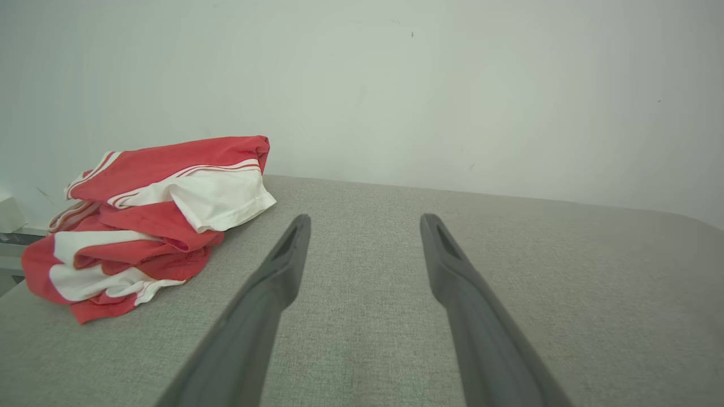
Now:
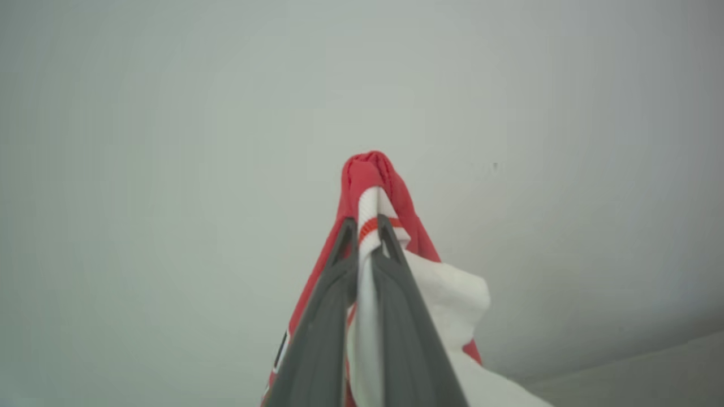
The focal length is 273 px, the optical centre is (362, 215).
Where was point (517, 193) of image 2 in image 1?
[429, 55]
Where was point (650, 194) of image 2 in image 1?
[512, 92]
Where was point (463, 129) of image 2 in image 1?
out of view
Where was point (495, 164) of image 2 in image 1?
[421, 26]
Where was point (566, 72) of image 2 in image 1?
out of view
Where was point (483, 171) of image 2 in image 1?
[411, 28]
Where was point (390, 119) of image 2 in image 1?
out of view
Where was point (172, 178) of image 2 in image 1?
out of view
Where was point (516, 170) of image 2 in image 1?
[433, 37]
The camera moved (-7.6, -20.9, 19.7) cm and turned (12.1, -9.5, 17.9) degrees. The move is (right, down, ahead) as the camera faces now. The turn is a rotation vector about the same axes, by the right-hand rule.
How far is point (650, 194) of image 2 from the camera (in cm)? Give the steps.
Same point in image 1: (512, 92)
Lens distortion: too large to triangulate
Depth by eye: about 36.2 cm
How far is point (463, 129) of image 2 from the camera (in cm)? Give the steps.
Same point in image 1: out of view, so can't triangulate
Depth by eye: about 34.7 cm
